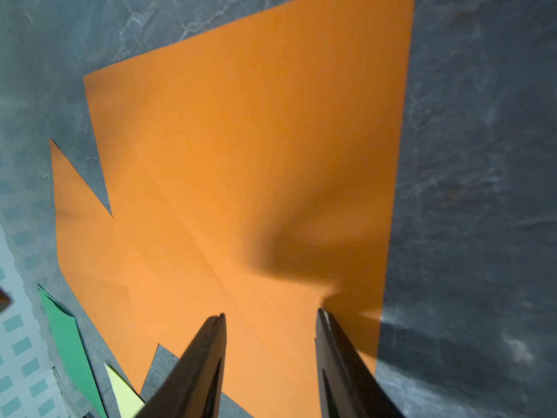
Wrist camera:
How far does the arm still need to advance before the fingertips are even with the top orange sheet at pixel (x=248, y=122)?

1.4 inches in the pointing direction.

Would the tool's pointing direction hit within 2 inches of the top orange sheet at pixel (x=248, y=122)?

nope

